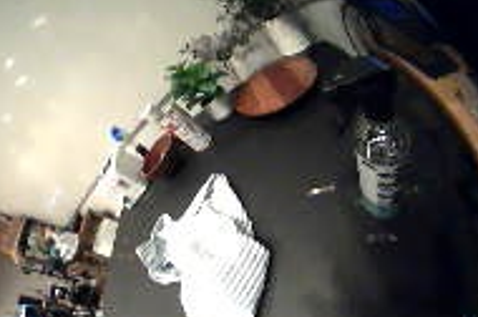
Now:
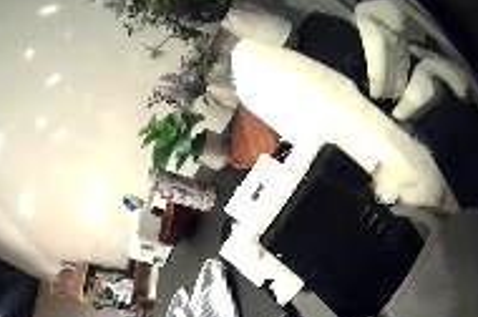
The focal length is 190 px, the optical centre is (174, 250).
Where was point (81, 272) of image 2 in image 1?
[18, 227]
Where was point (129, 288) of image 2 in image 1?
[74, 242]
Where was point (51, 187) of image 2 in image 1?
[22, 112]
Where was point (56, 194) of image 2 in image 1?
[24, 122]
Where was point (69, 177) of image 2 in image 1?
[48, 103]
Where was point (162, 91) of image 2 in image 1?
[192, 47]
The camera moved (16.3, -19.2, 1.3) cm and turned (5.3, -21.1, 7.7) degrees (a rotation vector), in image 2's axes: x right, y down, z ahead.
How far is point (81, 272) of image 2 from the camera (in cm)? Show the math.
Match in image 1: (18, 227)
Lens distortion: too large to triangulate
Depth: about 250.2 cm
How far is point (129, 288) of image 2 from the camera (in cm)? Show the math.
Match in image 1: (74, 242)
Lens distortion: too large to triangulate
Depth: about 170.7 cm
